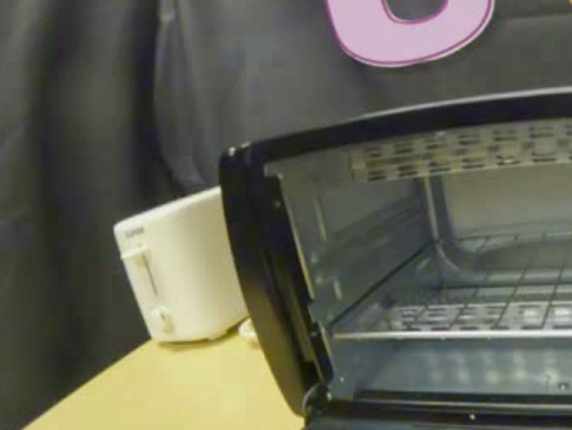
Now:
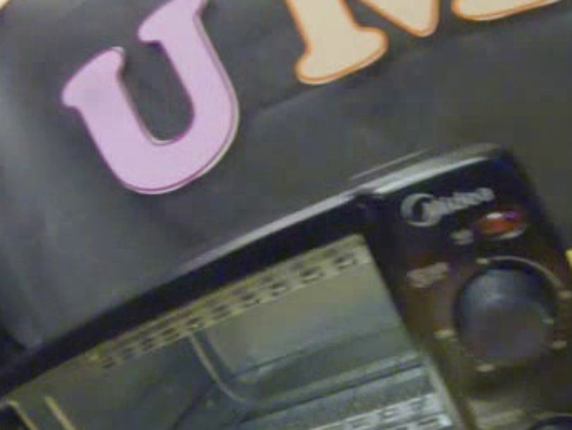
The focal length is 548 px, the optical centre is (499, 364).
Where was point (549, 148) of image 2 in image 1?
out of view
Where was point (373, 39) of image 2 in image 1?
out of view
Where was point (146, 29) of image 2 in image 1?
out of view
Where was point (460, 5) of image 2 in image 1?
out of view
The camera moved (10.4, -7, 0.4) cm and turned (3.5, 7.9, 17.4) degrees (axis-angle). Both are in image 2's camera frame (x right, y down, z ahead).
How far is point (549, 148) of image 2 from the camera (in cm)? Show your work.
In image 1: out of view, so can't triangulate
Estimated depth ≈ 60.5 cm
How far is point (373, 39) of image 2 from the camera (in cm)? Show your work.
In image 1: out of view, so can't triangulate
Estimated depth ≈ 52.9 cm
